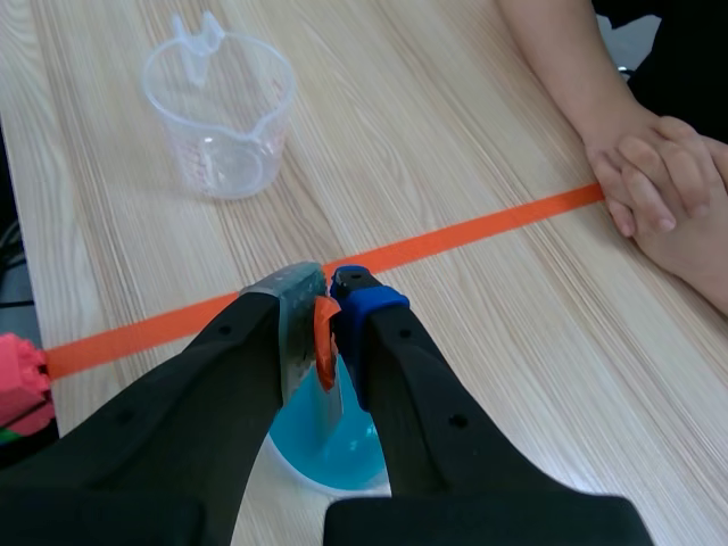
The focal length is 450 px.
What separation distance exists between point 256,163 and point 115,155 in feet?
0.421

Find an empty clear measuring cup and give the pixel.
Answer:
(221, 115)

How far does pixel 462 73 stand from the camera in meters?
0.485

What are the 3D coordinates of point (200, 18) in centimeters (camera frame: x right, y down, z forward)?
(-16.8, -25.0, 43.5)

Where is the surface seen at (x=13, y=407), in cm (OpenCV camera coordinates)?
(-19.6, 7.5, 24.1)

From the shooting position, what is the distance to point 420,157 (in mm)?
409

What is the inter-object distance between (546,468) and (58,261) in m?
0.351

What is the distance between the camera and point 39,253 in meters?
0.290

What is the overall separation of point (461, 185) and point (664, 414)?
24.4 centimetres

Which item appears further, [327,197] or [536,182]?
[536,182]

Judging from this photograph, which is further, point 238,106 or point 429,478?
point 238,106

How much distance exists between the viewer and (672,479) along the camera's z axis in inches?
12.17

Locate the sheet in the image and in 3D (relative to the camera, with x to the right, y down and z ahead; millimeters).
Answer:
(325, 347), at (-11, 19, 113)

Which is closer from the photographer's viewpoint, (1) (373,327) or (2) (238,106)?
(1) (373,327)

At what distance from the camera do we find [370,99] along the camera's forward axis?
0.432 meters

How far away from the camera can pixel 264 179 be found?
324mm

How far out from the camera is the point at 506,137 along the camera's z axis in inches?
17.68

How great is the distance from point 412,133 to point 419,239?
12.0cm

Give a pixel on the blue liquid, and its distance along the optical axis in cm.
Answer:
[330, 454], 25.5 cm

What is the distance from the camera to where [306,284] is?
11.8 centimetres
